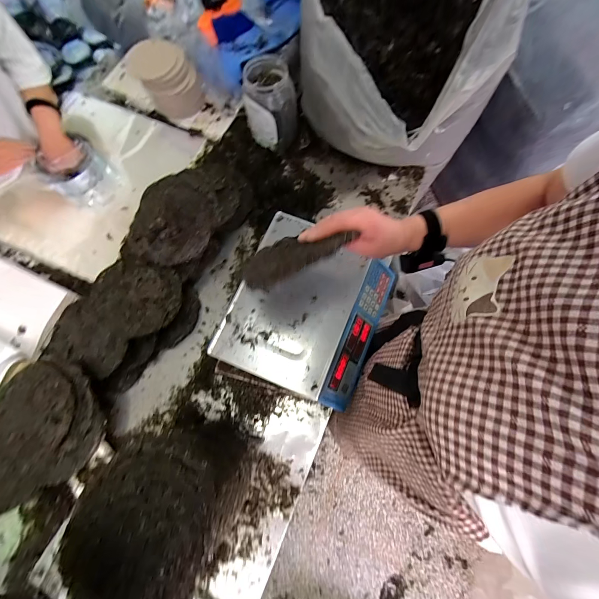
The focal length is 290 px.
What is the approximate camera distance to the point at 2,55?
0.718 m

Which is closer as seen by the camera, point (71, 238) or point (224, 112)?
point (224, 112)

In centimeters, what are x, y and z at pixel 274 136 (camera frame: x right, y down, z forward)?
(-7.1, -46.7, 84.3)

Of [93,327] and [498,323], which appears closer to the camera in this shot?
[498,323]

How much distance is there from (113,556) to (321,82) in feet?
3.203

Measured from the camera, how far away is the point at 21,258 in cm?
82.3

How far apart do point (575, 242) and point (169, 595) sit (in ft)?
1.874

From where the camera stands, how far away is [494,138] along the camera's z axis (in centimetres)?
102.4

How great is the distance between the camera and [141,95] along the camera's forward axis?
0.897 metres

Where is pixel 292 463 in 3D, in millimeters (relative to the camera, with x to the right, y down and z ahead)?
(-16, 382, 687)

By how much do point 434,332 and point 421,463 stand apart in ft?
0.579

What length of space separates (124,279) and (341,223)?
1.799ft

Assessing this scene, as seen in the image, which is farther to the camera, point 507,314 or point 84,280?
point 84,280

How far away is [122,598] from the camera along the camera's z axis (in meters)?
0.376

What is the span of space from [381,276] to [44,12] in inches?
90.46

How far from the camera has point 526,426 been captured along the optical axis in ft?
0.601

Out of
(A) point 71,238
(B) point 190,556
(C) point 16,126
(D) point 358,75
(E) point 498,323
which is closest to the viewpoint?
(E) point 498,323

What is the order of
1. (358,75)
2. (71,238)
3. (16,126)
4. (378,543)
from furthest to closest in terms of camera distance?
(378,543), (71,238), (16,126), (358,75)

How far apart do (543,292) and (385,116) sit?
0.659 m

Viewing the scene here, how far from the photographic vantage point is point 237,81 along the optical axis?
870 millimetres

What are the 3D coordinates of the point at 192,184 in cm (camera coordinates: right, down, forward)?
(-27.8, -30.0, 76.7)

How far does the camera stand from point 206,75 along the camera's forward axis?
914 mm

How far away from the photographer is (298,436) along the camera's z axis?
70.4 cm
